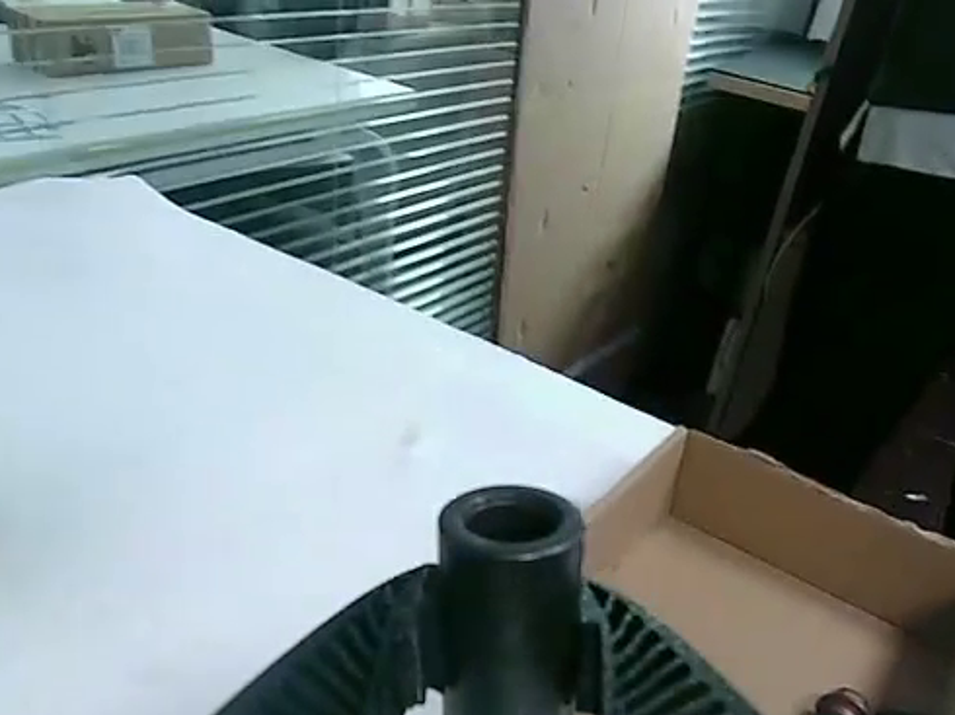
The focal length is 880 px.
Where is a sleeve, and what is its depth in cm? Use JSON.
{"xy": [509, 587], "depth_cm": 12.0}
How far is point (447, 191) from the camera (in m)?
1.048
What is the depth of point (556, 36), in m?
1.040
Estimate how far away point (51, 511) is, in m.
0.376
